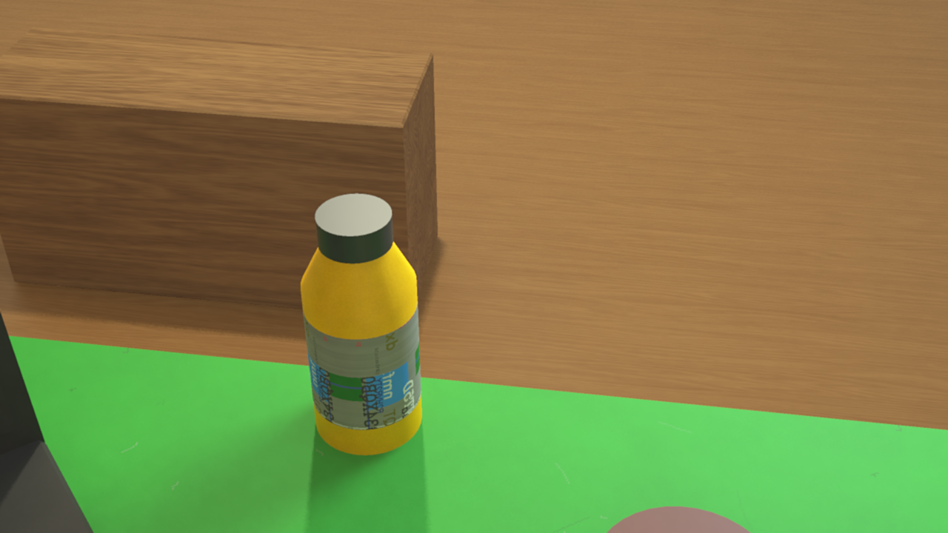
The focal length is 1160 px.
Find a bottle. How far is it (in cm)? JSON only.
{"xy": [361, 329], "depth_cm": 45.8}
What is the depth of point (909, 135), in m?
2.52
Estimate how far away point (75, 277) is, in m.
2.07
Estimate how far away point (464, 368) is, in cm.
190.9
